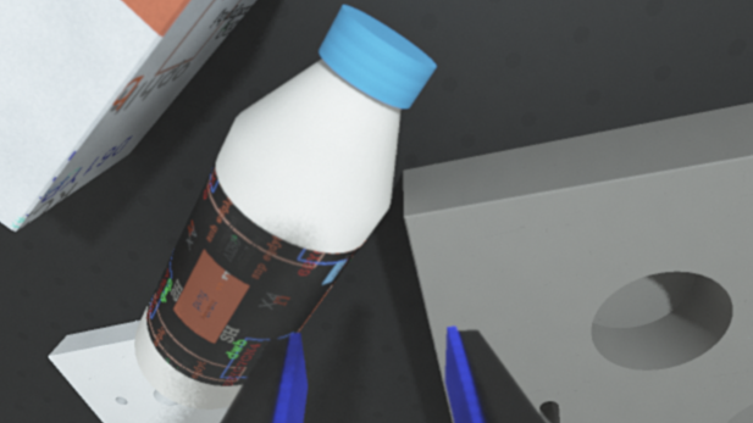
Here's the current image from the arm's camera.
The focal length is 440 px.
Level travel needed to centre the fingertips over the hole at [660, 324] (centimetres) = 9.8
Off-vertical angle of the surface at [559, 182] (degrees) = 0
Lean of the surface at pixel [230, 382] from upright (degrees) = 63
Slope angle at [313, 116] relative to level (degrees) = 36
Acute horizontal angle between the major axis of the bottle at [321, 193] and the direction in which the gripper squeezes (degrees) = 57
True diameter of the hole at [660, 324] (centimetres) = 4.3
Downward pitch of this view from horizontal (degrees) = 61
